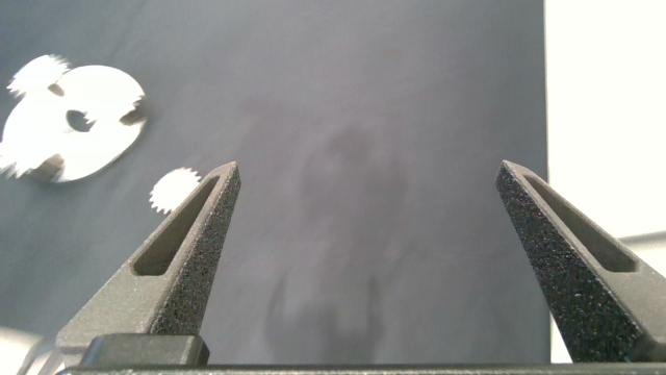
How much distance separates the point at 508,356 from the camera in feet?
1.275

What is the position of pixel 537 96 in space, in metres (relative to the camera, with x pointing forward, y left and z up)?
(0.493, -0.293, 0.135)

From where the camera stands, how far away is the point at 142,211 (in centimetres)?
40.2

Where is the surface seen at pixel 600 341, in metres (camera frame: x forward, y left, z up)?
(0.075, -0.059, -0.034)

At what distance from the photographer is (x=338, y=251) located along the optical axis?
0.408m

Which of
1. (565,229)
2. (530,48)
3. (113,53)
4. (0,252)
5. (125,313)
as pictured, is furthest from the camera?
(530,48)

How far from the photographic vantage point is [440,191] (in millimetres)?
440

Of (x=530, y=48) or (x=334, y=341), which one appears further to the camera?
(x=530, y=48)

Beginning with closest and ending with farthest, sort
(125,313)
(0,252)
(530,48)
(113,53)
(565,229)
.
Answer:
1. (125,313)
2. (565,229)
3. (0,252)
4. (113,53)
5. (530,48)

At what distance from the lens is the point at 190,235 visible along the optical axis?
0.291 ft

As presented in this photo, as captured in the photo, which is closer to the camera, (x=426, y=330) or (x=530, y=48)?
(x=426, y=330)

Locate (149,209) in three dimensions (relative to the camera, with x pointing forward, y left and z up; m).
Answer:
(0.403, 0.226, -0.026)

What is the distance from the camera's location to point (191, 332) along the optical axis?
8.5cm

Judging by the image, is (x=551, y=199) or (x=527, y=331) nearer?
(x=551, y=199)

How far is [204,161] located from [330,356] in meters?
0.277

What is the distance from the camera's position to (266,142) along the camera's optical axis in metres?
0.439

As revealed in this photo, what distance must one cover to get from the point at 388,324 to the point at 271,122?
0.291 m

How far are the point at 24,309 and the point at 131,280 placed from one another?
0.425 metres

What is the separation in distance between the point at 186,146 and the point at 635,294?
0.446 m

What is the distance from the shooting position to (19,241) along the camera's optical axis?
15.04 inches

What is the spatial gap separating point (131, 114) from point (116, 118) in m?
0.017

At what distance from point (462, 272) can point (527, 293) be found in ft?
0.275

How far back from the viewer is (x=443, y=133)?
0.464 metres
